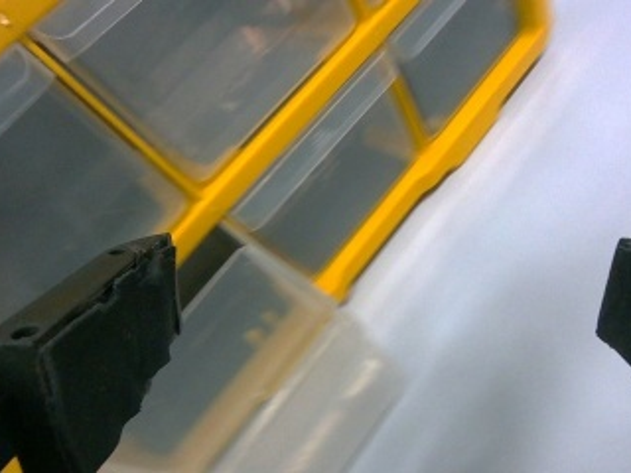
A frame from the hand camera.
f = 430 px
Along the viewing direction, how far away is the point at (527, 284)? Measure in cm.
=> 22 centimeters from the camera.
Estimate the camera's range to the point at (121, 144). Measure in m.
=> Maybe 0.17 meters.
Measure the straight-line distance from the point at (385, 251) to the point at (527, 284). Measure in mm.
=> Somewhere around 91 millimeters.
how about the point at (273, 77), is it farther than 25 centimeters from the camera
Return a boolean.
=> False
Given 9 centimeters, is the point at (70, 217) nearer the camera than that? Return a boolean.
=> False
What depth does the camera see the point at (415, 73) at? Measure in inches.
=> About 10 inches from the camera.
